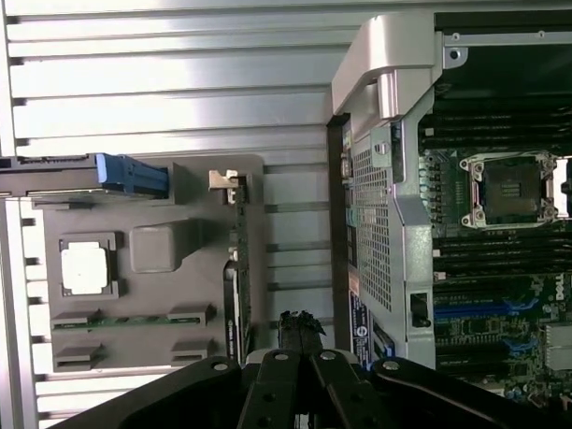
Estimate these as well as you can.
The case wall at pixel (385,53) has a depth from the camera of 8.2 inches.
The distance from the camera to pixel (59,389) is 14.6 inches.
The nearer to the camera, of pixel (487,38) and the exterior cam at pixel (124,316), is pixel (487,38).
Comparing how far pixel (520,293) and pixel (238,382) are from the camera, the farther is pixel (520,293).
The holder at pixel (199,288) sits 14.4 inches from the camera.
Pixel (142,377) sits 14.6 inches from the camera.
